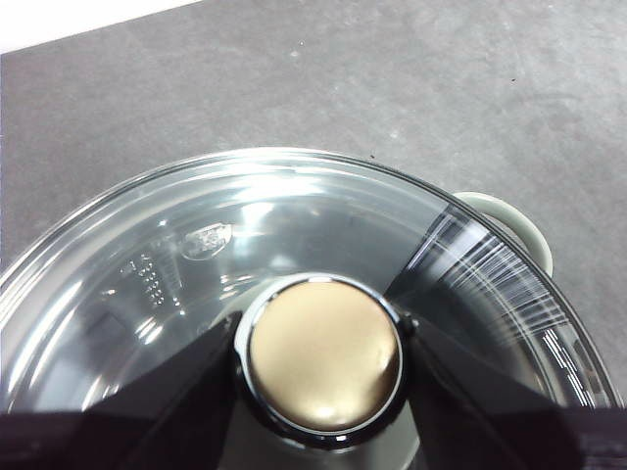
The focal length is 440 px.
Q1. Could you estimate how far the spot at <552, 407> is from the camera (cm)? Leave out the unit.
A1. 7.3

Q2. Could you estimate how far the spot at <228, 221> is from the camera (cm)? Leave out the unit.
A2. 21.2

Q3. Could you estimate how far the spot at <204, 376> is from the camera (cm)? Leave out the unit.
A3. 9.9

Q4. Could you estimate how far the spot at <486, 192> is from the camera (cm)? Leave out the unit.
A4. 41.9

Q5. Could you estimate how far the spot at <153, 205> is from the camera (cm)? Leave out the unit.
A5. 20.1

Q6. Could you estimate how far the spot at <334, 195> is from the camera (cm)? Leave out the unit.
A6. 21.9

